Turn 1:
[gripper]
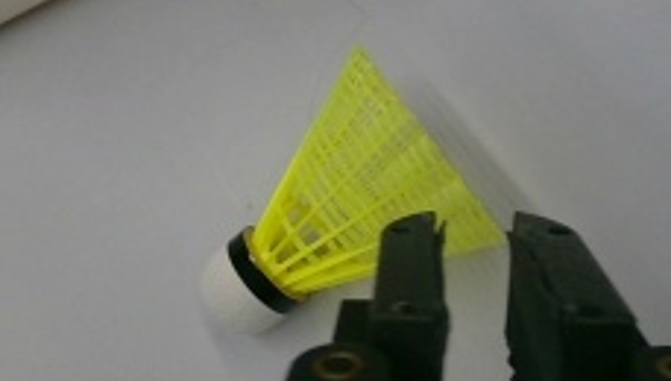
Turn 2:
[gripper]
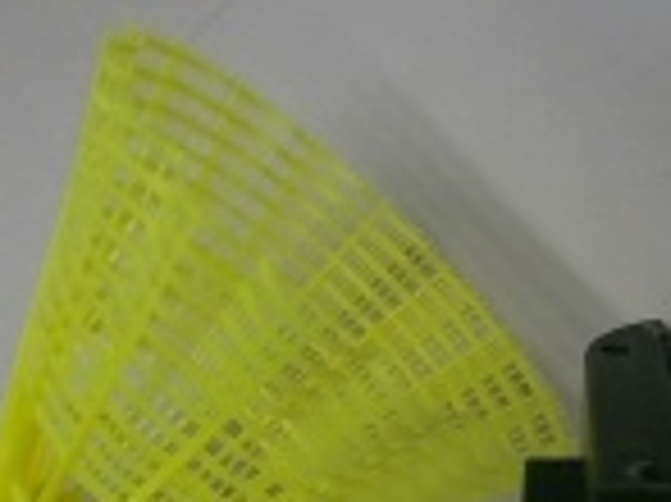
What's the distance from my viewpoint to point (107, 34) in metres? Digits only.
0.183

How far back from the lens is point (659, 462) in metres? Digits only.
0.076

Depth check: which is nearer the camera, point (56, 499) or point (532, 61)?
point (56, 499)

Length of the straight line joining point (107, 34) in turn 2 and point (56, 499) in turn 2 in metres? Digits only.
0.098

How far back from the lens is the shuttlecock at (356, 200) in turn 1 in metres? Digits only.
0.155

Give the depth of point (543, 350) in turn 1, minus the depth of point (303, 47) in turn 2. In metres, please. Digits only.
-0.089

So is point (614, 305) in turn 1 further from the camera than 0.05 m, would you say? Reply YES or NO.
YES

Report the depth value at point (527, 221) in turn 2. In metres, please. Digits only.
0.141

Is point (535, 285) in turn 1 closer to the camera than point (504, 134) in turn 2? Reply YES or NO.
YES

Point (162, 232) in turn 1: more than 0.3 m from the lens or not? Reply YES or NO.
NO

